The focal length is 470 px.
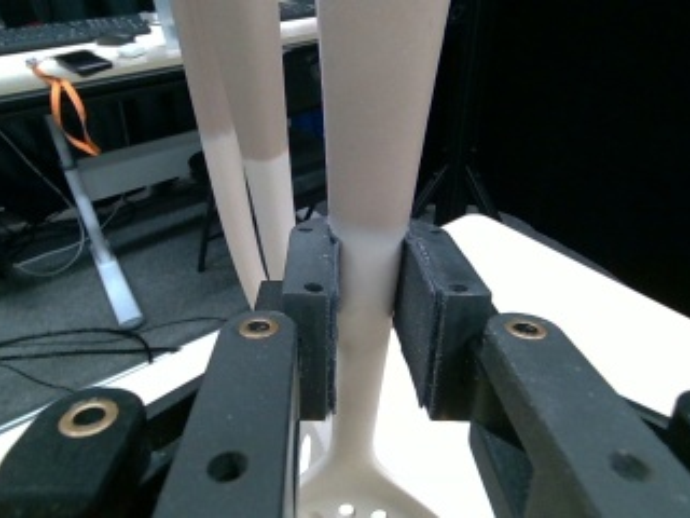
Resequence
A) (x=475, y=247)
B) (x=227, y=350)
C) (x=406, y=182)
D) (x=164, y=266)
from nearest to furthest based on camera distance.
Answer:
(x=227, y=350), (x=406, y=182), (x=475, y=247), (x=164, y=266)

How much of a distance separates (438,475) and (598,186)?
1.258m

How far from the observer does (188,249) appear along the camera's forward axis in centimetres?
174.3

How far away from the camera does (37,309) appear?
1470 millimetres

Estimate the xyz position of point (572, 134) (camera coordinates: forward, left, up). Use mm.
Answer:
(1359, -654, 357)

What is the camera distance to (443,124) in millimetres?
1575

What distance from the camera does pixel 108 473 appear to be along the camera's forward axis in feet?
0.168

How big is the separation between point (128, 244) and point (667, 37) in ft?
5.775

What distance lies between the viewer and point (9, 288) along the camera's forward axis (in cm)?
155.5

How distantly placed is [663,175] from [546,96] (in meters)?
0.384

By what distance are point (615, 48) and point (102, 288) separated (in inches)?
65.13

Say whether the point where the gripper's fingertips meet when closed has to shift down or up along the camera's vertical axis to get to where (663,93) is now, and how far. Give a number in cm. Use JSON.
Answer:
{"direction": "up", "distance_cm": 39.4}

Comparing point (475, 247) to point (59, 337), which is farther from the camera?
point (59, 337)

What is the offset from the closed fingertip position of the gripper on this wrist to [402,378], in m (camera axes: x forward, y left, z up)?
(0.334, -0.047, -0.112)

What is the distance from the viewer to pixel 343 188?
0.092 m

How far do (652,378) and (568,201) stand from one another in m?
1.144

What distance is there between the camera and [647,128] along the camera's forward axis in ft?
3.877

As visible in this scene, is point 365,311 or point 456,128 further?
point 456,128

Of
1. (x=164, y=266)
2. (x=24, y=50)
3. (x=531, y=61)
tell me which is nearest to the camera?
(x=24, y=50)

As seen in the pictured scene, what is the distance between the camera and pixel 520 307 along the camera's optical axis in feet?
1.727

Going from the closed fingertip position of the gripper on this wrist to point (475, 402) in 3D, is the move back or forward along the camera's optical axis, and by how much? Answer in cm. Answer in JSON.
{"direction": "back", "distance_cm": 3.0}

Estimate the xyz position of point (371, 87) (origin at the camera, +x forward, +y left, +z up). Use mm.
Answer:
(78, -4, 28)

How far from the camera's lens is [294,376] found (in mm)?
65

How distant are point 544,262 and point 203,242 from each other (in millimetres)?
1118

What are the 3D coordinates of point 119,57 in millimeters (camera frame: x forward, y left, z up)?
(1057, 518, 463)

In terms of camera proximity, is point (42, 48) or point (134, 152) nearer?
point (42, 48)

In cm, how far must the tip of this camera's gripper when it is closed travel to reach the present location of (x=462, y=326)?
3.4
